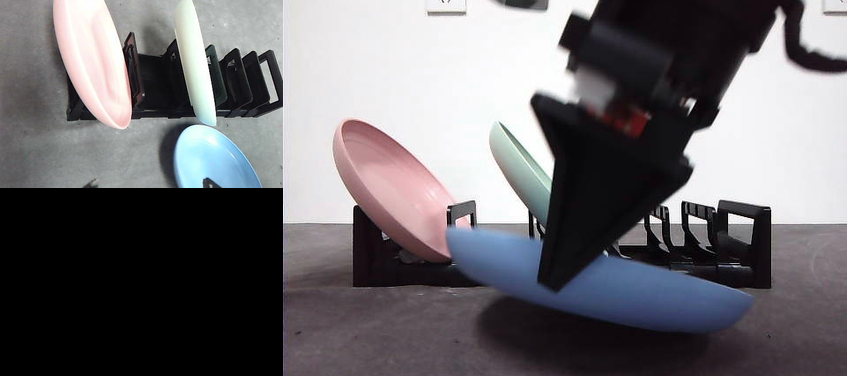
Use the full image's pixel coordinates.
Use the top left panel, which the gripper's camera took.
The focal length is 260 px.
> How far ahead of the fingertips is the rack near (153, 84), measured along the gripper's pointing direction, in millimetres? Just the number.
348
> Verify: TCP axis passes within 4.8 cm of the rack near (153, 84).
Yep.
